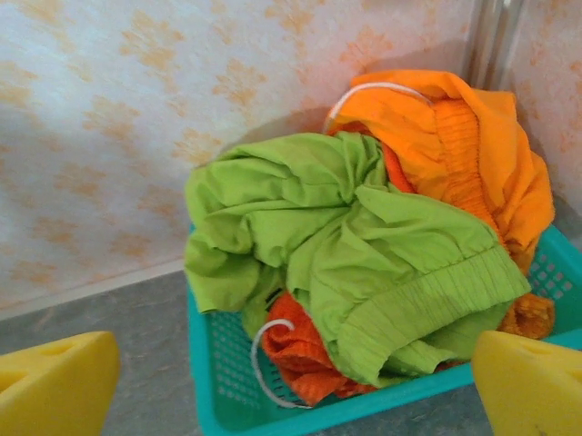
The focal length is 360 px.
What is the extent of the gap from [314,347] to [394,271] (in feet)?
0.344

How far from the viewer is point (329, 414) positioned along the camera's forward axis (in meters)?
0.259

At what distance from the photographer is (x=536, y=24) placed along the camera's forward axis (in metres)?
0.342

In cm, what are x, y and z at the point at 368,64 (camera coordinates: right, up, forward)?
(8.4, 17.0, 40.0)

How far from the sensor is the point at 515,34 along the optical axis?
1.206 ft

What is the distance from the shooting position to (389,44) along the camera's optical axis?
1.273 ft

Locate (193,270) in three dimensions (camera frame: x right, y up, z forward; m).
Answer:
(-0.098, -0.054, 0.344)

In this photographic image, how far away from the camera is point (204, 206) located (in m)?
0.398

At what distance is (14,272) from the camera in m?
0.492

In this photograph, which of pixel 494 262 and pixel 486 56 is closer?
pixel 494 262

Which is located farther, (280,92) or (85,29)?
(280,92)

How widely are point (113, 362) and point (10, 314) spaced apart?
1.833ft

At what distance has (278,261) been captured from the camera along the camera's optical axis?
383mm

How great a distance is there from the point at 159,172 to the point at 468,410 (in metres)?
0.422

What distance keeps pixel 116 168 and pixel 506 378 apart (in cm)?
43.5

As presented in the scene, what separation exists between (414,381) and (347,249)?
4.67 inches

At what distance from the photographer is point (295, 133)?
44.0 centimetres

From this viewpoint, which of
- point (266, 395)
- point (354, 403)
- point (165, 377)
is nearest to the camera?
point (354, 403)

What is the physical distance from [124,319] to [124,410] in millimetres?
116

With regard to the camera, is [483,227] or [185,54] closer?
[483,227]

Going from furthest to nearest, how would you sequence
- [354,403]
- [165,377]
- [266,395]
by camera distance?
[165,377]
[266,395]
[354,403]

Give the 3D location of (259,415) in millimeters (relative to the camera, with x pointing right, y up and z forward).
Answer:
(-34, -192, 338)

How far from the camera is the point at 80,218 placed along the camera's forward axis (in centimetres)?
45.6
